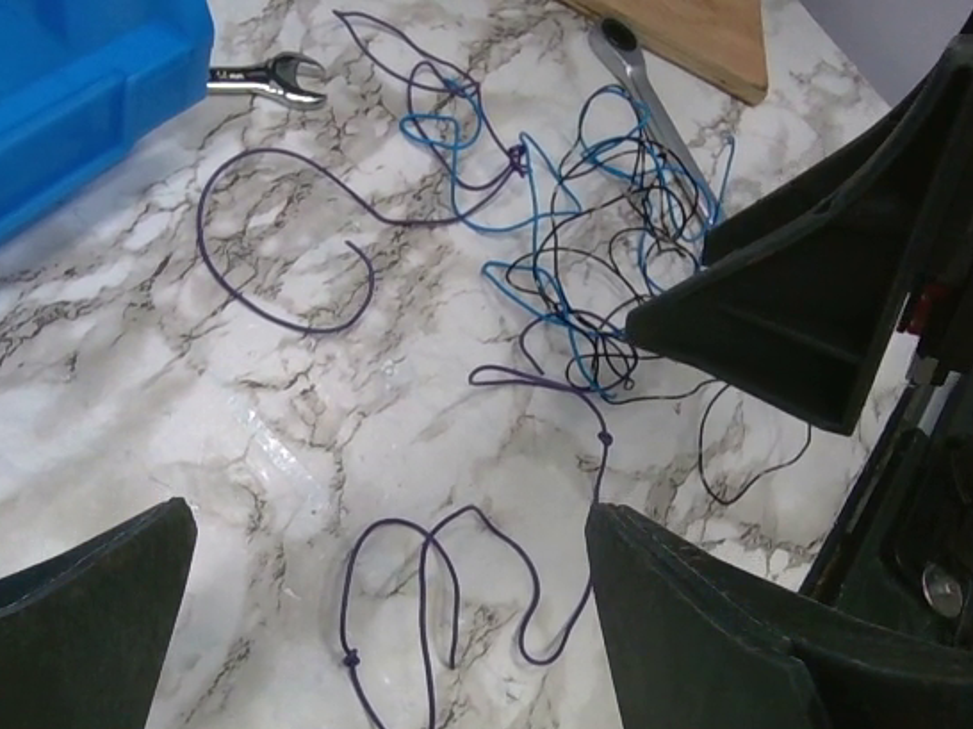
<question>Suppose the small wrench @ (269, 79) and the silver wrench @ (615, 43) swapped spots. In the image, which side of the small wrench @ (269, 79) would the silver wrench @ (615, 43) then be on: left or right?
1. left 2. right</question>
<answer>1</answer>
<question>If this picture were projected onto a translucent screen, which side would the blue bin @ (104, 70) be on for someone watching from behind it: right or left?
1. right 2. left</question>
<answer>1</answer>
<question>If the silver wrench @ (615, 43) drifted to the right in the image and the small wrench @ (269, 79) didn't move, would the two get closer horizontally?
1. no 2. yes</question>
<answer>1</answer>
<question>With the gripper at the image centre, which of its sides is less likely to bump the blue bin @ (104, 70), right or left?
1. right 2. left</question>
<answer>1</answer>
